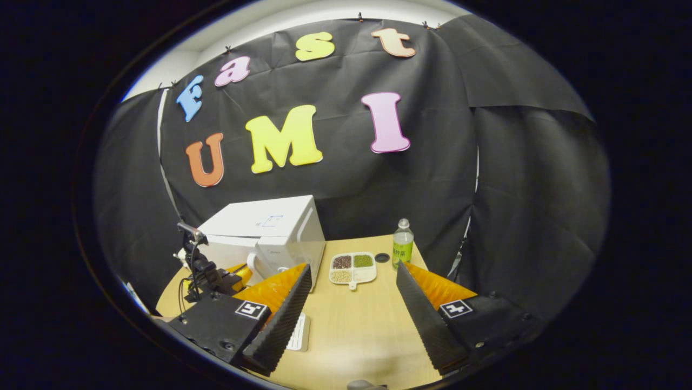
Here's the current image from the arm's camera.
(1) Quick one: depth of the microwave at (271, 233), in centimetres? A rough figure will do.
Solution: 41 cm
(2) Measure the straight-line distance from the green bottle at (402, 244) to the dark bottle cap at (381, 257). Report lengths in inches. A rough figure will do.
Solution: 7 in
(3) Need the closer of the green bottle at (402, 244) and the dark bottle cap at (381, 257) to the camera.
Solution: the green bottle
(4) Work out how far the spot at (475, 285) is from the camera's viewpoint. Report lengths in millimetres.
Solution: 721 mm
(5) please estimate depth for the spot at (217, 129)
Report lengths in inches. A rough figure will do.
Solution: 25 in
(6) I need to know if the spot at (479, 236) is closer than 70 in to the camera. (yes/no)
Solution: yes
